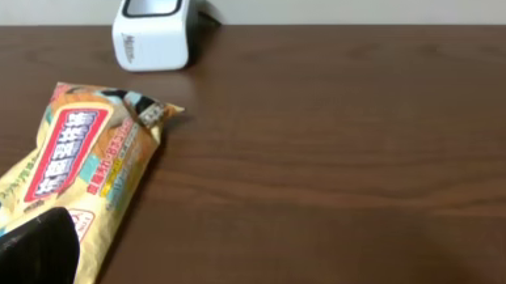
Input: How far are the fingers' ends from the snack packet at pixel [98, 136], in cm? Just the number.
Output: 27.4
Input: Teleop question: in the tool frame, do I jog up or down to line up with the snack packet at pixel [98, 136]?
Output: down
